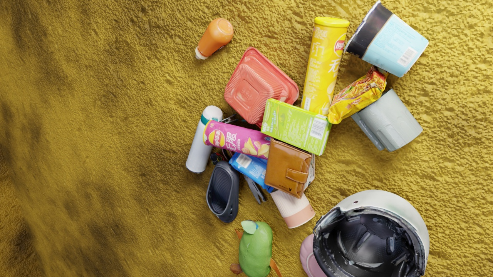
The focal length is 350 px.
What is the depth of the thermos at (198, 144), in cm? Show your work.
Edges: (215, 106), (193, 172)
Physical size parallel to the image plane: about 21.2 cm
Size in pixels = sqrt((215 - 193)^2 + (172 - 106)^2) = 70 px
Depth = focal length * physical size / size in pixels = 350 * 21.2 / 70 = 106.0 cm
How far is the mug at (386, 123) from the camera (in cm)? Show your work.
Edges: (373, 102), (405, 145)
Physical size parallel to the image plane: about 11.1 cm
Size in pixels = sqrt((405 - 373)^2 + (145 - 102)^2) = 54 px
Depth = focal length * physical size / size in pixels = 350 * 11.1 / 54 = 71.9 cm
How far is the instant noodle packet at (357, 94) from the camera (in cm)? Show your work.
Edges: (328, 120), (388, 73)
Physical size parallel to the image plane: about 15.7 cm
Size in pixels = sqrt((388 - 328)^2 + (120 - 73)^2) = 76 px
Depth = focal length * physical size / size in pixels = 350 * 15.7 / 76 = 72.3 cm
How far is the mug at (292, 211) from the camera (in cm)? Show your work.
Edges: (277, 190), (297, 227)
Physical size parallel to the image plane: about 11.3 cm
Size in pixels = sqrt((297 - 277)^2 + (227 - 190)^2) = 42 px
Depth = focal length * physical size / size in pixels = 350 * 11.3 / 42 = 94.2 cm
